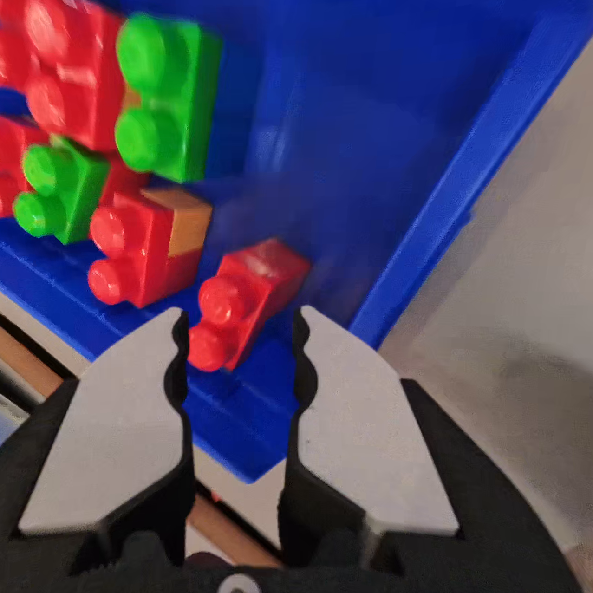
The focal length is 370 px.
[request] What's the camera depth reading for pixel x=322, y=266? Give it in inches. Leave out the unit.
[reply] 9.3
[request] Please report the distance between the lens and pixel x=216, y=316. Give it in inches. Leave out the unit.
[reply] 7.3
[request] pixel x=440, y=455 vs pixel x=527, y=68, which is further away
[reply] pixel x=527, y=68
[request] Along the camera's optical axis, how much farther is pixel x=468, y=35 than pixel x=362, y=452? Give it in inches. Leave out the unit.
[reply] 4.1
